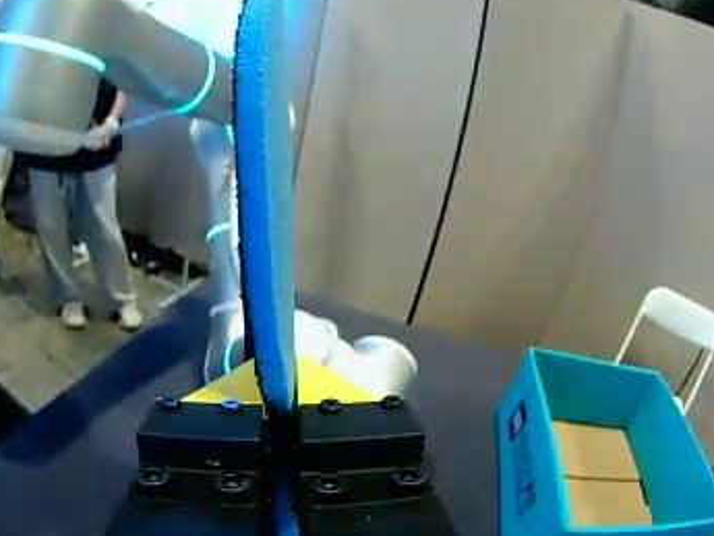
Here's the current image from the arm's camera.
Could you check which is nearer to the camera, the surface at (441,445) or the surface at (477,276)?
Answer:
The surface at (441,445).
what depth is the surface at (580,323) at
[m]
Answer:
1.85m.
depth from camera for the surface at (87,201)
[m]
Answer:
1.53m.
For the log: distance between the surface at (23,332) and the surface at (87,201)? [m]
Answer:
0.70m.
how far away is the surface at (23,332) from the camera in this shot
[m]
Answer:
1.52m.
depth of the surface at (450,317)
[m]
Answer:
1.84m.
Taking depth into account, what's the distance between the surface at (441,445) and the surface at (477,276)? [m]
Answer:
1.20m.
